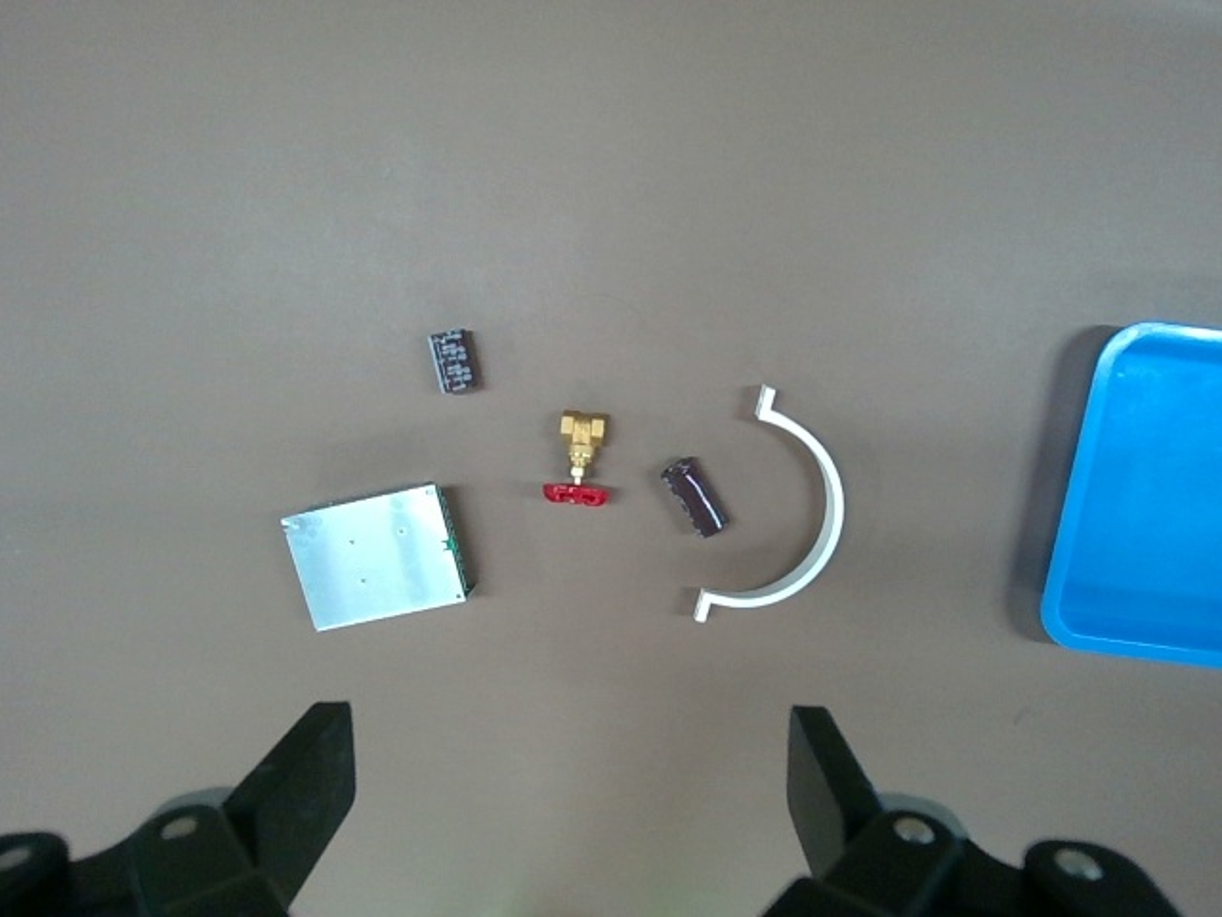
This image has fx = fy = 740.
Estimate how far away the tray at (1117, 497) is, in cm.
58.9
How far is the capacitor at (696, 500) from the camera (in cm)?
59.0
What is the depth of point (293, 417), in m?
0.612
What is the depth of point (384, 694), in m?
0.651
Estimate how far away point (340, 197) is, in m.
0.580
